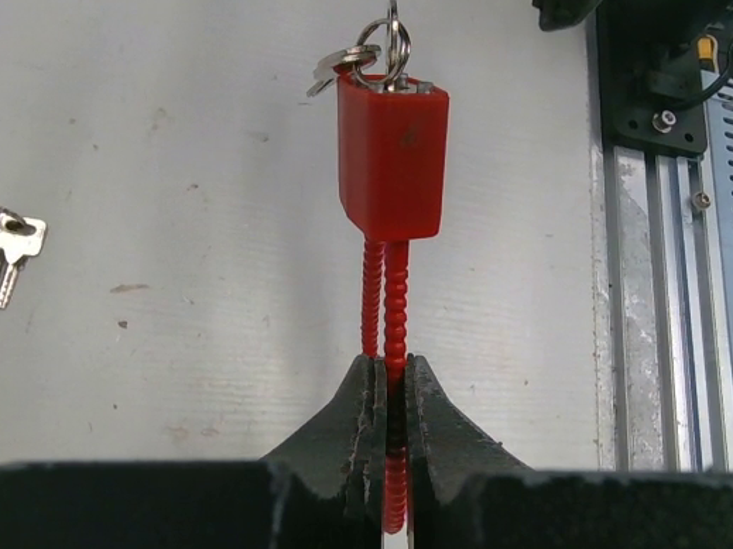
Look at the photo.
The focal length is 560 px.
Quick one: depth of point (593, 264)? about 30.5 centimetres
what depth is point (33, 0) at about 28.4 centimetres
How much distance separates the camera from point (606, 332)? about 29.5 centimetres
